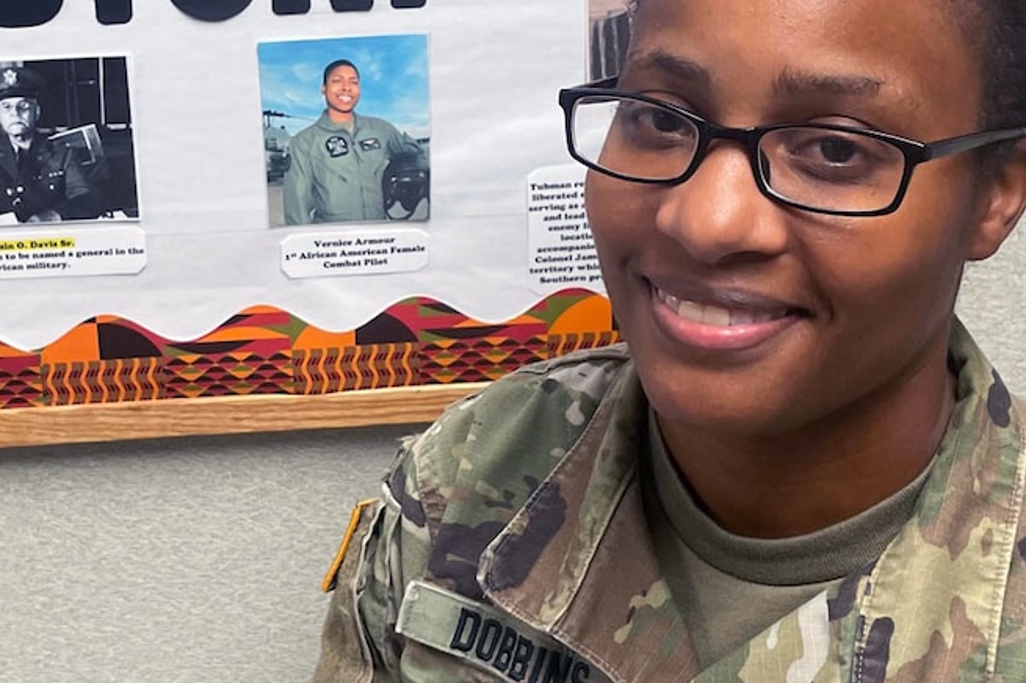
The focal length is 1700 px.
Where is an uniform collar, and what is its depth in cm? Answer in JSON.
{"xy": [820, 650], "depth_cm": 59.4}
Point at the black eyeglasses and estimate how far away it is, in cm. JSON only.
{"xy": [771, 151], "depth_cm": 54.5}
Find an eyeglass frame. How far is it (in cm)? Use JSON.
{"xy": [755, 133], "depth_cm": 53.7}
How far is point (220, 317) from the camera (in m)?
0.835
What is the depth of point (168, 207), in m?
0.818
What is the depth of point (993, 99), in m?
0.552
